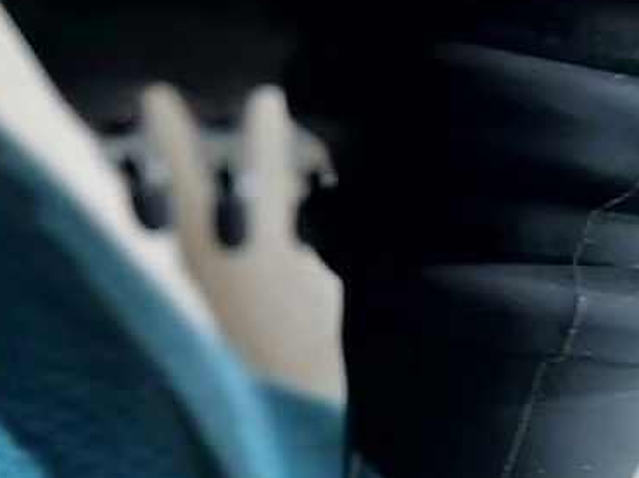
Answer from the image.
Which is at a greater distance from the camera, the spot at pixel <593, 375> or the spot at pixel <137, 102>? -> The spot at pixel <137, 102>.
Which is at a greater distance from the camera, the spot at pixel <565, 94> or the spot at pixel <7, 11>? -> The spot at pixel <7, 11>.
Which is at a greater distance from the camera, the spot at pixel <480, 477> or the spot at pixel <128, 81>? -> The spot at pixel <128, 81>.
